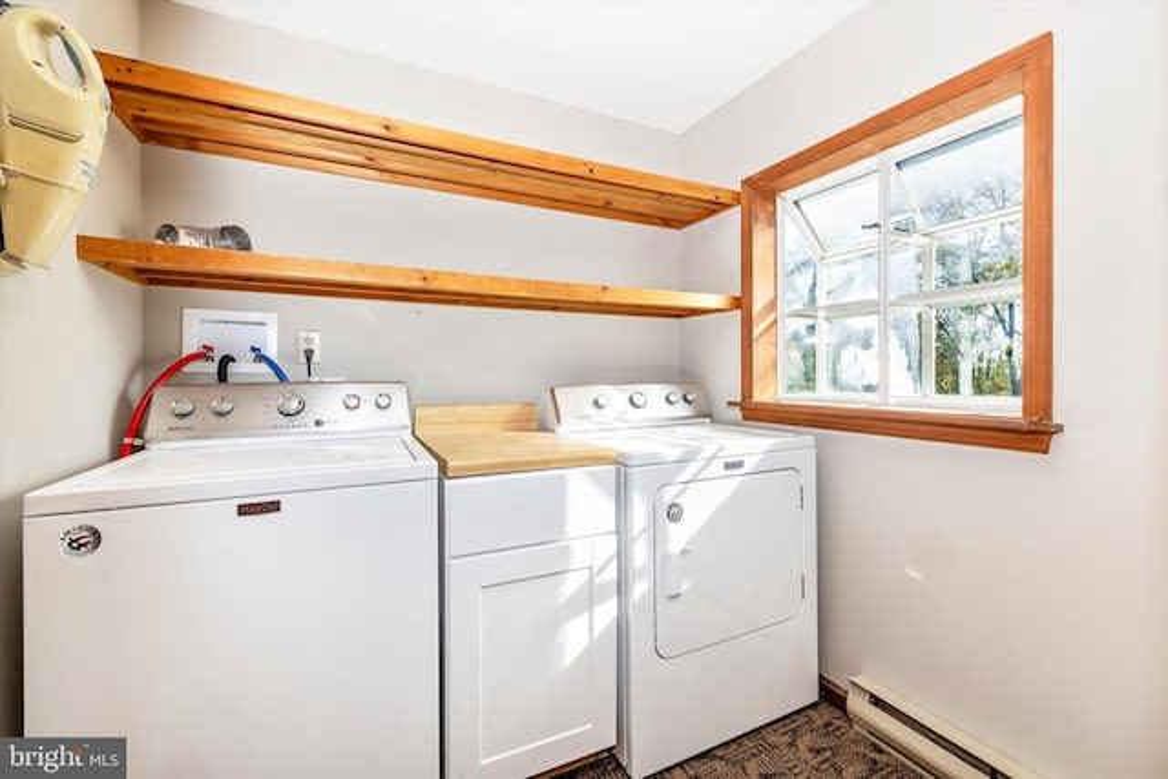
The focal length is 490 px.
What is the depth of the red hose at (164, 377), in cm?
150.8
